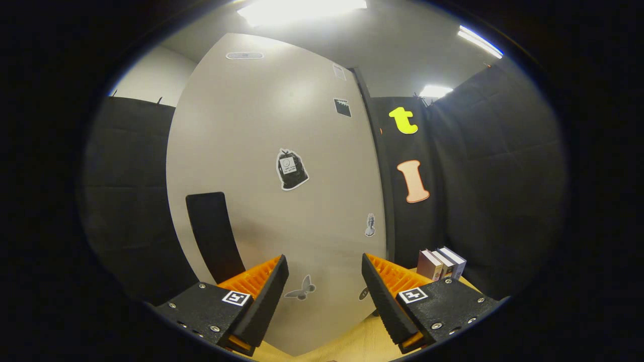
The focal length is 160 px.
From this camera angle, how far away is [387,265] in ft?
0.369

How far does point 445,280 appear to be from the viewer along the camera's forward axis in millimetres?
67

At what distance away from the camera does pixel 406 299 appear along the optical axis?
6.0cm

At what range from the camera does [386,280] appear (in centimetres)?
9.5

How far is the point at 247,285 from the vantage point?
8.3 cm

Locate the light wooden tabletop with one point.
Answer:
(352, 344)

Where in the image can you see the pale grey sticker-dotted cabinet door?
[271,201]

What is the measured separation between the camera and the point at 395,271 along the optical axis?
10.0 cm
